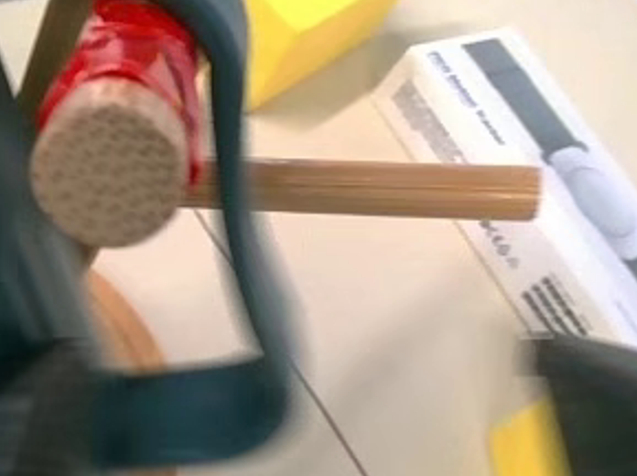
For the peg @ [109, 170], is its width over 24 millimetres? Answer: nope
Estimate depth: the handle @ [188, 9]. Report lengths in mm. Reply in plain English. Answer: The range from the camera to the handle @ [188, 9] is 71 millimetres.
what's the real distance the handle @ [188, 9] to the peg @ [109, 170]
Report lengths in mm. Reply in plain English. Answer: The real-world distance between the handle @ [188, 9] and the peg @ [109, 170] is approximately 17 millimetres.
what depth is the peg @ [109, 170] at
Report lengths in mm. Reply in plain English. Answer: The z-distance from the camera to the peg @ [109, 170] is 64 millimetres.
